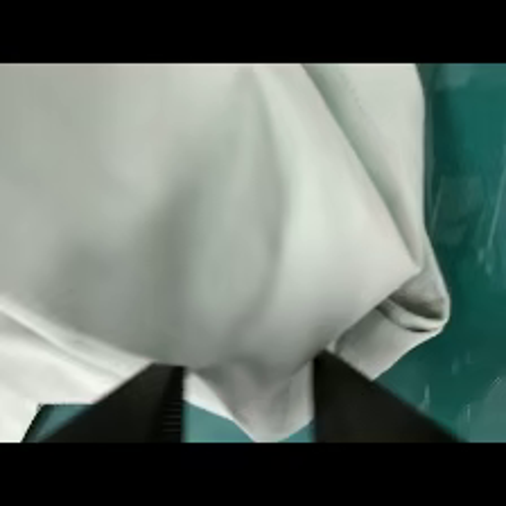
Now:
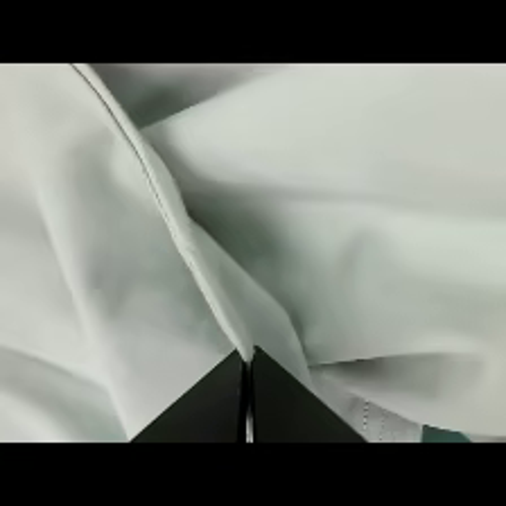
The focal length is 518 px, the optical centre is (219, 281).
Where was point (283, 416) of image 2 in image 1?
on the gripper
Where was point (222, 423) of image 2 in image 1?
on the gripper
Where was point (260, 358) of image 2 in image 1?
on the gripper
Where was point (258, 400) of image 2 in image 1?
on the gripper
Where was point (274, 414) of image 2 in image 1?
on the gripper
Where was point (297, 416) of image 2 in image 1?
on the gripper
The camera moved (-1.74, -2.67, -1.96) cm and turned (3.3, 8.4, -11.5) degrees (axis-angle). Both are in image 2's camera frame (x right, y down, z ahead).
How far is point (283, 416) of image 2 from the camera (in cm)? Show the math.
In image 1: it moves with the camera, so can't triangulate
Estimated depth ≈ 11.4 cm
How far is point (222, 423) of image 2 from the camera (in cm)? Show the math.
In image 1: it moves with the camera, so can't triangulate
Estimated depth ≈ 11.2 cm
